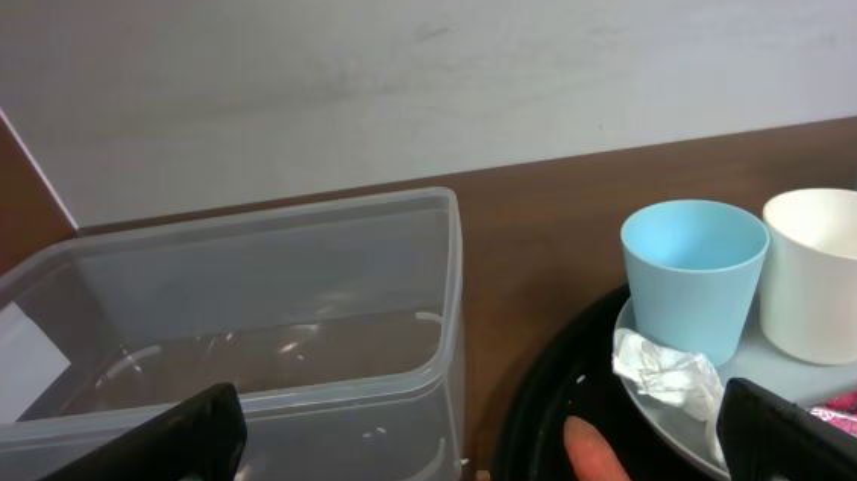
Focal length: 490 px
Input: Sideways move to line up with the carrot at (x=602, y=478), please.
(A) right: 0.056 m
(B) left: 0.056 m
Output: (A)
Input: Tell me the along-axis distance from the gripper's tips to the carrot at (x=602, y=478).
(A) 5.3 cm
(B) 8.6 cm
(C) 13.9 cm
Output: (B)
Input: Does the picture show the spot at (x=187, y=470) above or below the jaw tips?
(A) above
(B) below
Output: (B)
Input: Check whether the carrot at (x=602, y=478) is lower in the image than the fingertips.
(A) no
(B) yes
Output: (B)
